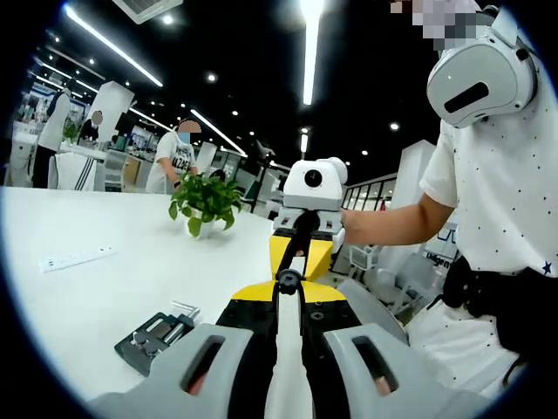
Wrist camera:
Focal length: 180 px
What's the depth to pixel (x=163, y=286)? Use mm. Return JSON. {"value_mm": 351}
Pixel (x=295, y=67) and pixel (x=140, y=245): which of them is farther from the lens? Return JSON. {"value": "pixel (x=295, y=67)"}
Is pixel (x=254, y=230) nearer the camera than pixel (x=351, y=230), or is it the reverse? Return JSON. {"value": "pixel (x=351, y=230)"}
